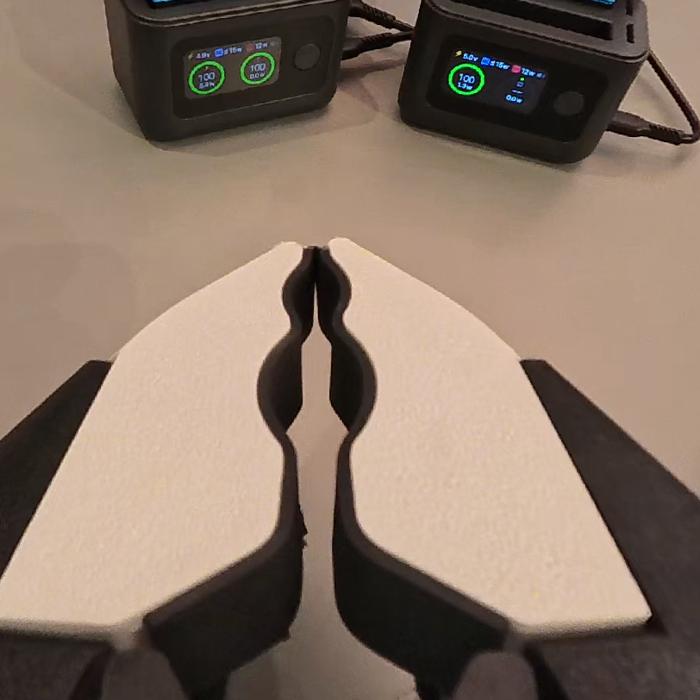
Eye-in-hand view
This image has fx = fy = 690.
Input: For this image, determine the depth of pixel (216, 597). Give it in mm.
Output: That's 68 mm.
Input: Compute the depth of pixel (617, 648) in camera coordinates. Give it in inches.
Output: Depth: 2.6 in.
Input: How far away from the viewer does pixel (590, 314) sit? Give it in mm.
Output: Depth: 225 mm.
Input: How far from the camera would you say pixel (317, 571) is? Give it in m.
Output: Approximately 0.169 m.
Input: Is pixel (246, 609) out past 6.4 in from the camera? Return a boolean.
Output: false
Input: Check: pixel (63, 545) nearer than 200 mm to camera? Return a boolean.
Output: true
